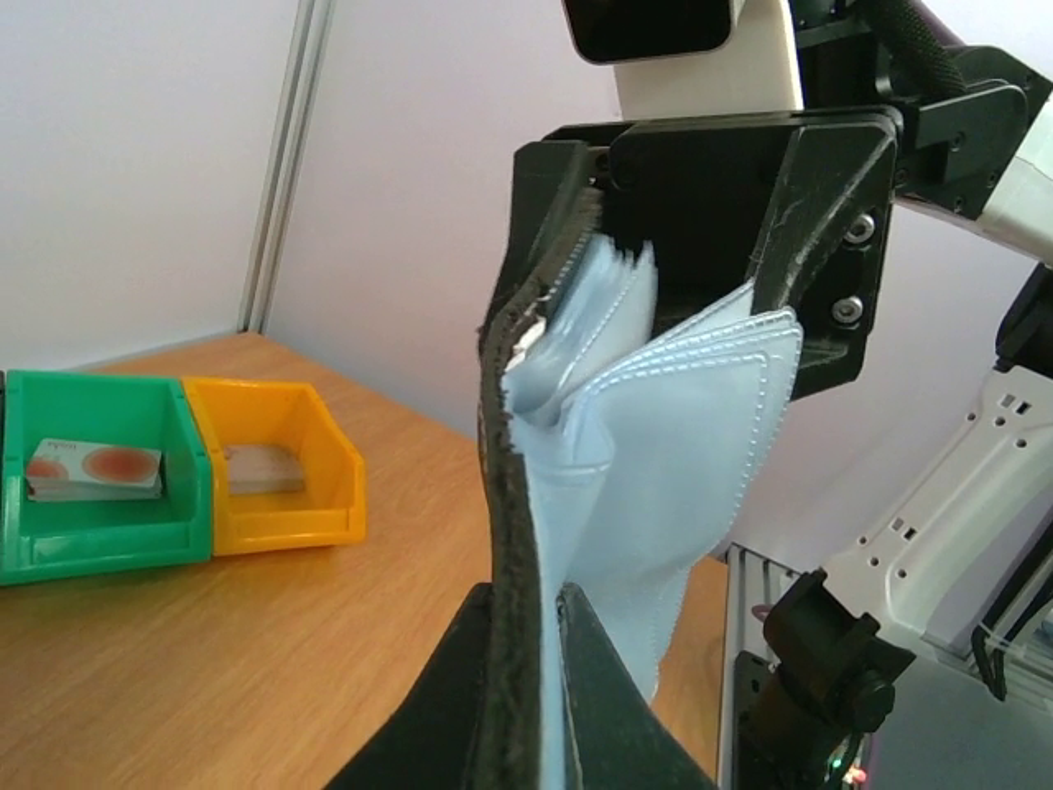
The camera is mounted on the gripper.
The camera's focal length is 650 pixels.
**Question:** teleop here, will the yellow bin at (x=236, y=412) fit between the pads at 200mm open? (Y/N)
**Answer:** Y

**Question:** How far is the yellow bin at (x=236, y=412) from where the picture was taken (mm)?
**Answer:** 599mm

